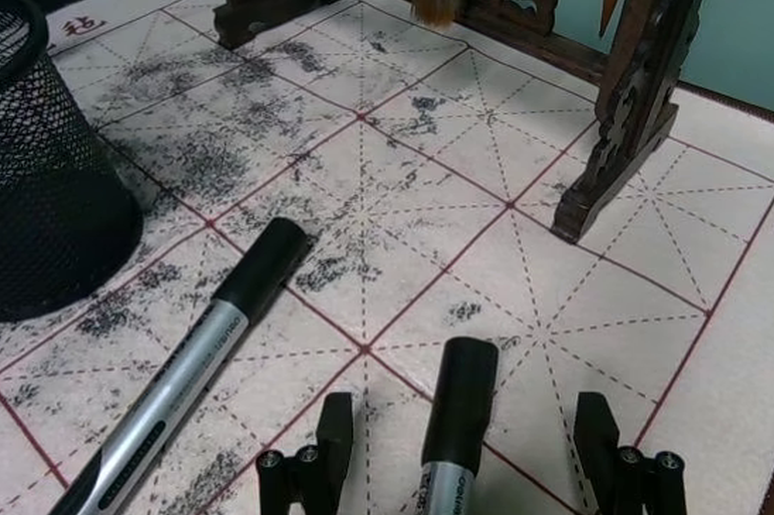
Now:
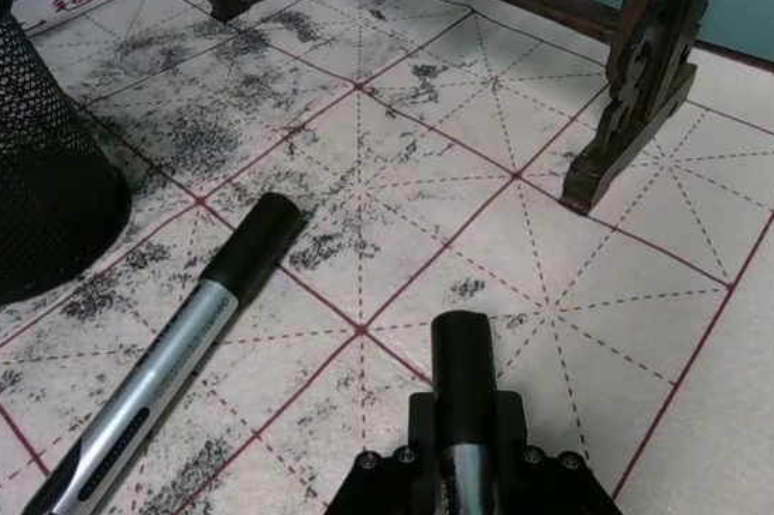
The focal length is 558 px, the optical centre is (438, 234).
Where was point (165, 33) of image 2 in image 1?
[174, 59]
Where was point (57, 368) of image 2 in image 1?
[72, 383]
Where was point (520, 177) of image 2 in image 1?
[514, 206]
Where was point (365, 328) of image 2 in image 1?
[368, 347]
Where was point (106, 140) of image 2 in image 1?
[118, 162]
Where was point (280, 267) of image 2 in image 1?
[287, 288]
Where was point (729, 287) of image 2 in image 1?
[707, 313]
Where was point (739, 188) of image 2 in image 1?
[716, 220]
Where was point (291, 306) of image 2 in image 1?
[298, 326]
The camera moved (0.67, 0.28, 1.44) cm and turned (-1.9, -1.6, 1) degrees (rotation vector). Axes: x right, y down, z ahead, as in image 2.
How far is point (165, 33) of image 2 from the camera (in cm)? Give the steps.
Match in image 1: (174, 59)
Lens distortion: small
Without the rotation = (174, 59) rotated by (1.9, 1.6, -1) degrees = (187, 45)
Disparity in x = 187 - 165 = 22 px
Pixels from centre = 187 - 438 = -251 px
Depth = (focal length * move right - pixels from centre * move ahead) / disparity = (558 * 0.67 - (-251) * 1.44) / 22 = (373.86 - (-361.44)) / 22 = 735.3 / 22 = 33.4 cm
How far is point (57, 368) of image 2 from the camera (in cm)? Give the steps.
Match in image 1: (72, 383)
Lens distortion: small
Without the rotation = (72, 383) rotated by (1.9, 1.6, -1) degrees = (99, 367)
Disparity in x = 99 - 57 = 42 px
Pixels from centre = 99 - 438 = -339 px
Depth = (focal length * move right - pixels from centre * move ahead) / disparity = (558 * 0.67 - (-339) * 1.44) / 42 = (373.86 - (-488.16)) / 42 = 862.02 / 42 = 20.5 cm
